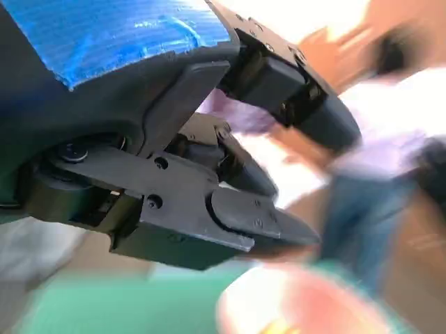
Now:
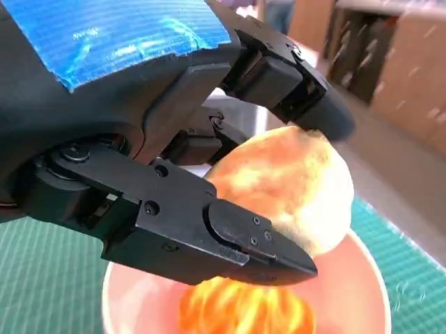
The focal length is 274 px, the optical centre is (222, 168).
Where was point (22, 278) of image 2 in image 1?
[119, 324]
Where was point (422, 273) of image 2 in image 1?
out of view
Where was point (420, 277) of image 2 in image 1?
out of view
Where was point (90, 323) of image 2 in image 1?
out of view
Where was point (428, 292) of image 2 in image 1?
out of view
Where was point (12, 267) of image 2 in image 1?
[110, 315]
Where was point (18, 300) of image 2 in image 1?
out of view
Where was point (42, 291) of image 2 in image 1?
out of view
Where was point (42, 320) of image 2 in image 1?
out of view
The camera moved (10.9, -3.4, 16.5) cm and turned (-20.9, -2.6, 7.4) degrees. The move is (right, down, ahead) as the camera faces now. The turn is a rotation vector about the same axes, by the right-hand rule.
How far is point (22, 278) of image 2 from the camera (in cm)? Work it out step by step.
Match in image 1: (119, 324)
Lens distortion: small
Without the rotation = (119, 324) rotated by (20.9, 2.6, -7.4) degrees = (157, 218)
Shift in x = 157 - 22 = 135 px
Pixels from centre = 157 - 222 = -65 px
Depth = (focal length * move right - pixels from centre * move ahead) / shift = (274 * 10.9 - (-65) * 16.5) / 135 = (2986.6 - (-1072.5)) / 135 = 4059.1 / 135 = 30.1 cm
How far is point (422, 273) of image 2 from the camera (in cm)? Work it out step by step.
Match in image 1: out of view, so can't triangulate
Depth by eye ≈ 30.5 cm
